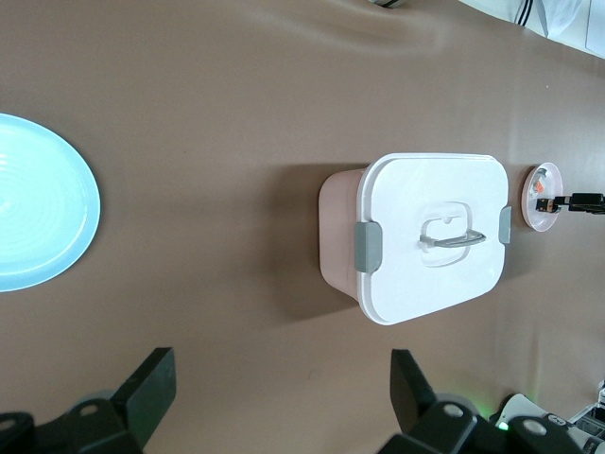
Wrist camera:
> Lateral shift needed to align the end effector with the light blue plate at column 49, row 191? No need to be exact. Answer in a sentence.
The arm's lateral step to align the jaws with the light blue plate is 11 inches left.
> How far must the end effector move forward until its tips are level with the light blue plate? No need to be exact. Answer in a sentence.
Depth-wise, along the approach, the light blue plate lies in front of the fingers by 10 inches.
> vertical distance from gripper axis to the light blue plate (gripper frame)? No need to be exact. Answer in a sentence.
Relative to where the jaws point in the wrist view, the light blue plate is 3 inches up.
